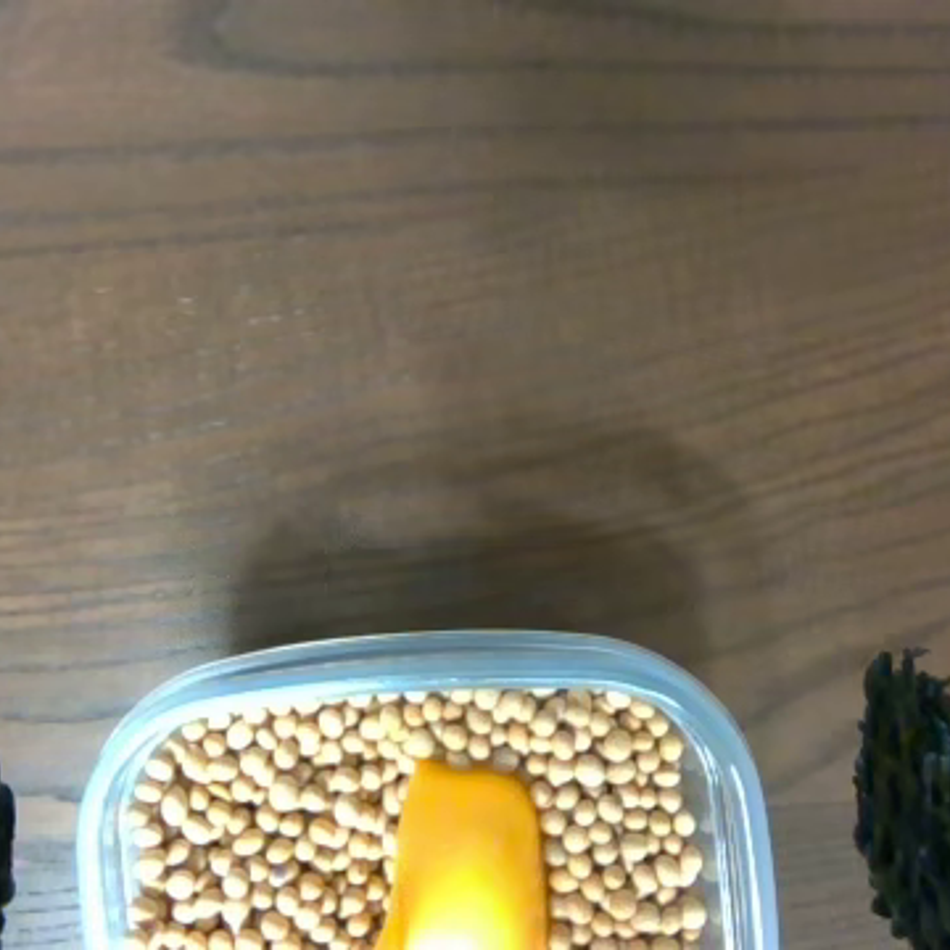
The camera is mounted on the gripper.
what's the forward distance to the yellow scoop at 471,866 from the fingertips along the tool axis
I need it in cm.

Around 6.5 centimetres

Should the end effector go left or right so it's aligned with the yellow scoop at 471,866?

Right

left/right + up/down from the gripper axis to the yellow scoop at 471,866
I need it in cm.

Right by 1.5 centimetres, down by 8.8 centimetres

